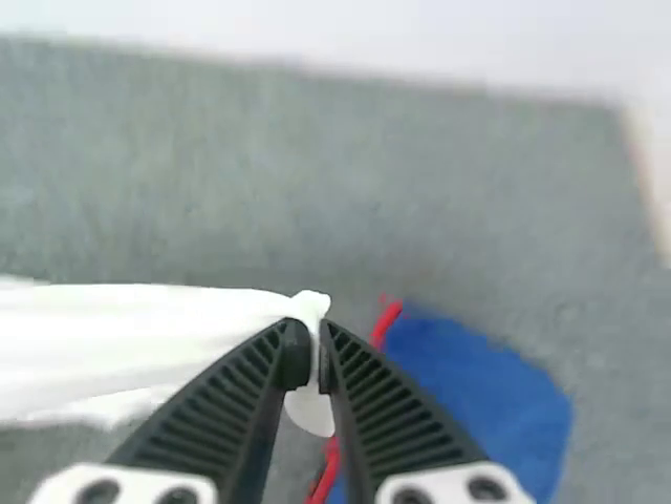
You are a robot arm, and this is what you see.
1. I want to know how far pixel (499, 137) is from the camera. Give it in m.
0.511m
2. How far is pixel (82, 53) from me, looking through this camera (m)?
0.433m
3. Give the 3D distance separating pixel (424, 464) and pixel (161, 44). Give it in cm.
47.0cm
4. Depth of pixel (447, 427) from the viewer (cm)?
9.1cm
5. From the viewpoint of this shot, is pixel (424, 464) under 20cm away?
yes
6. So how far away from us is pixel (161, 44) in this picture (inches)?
17.6in
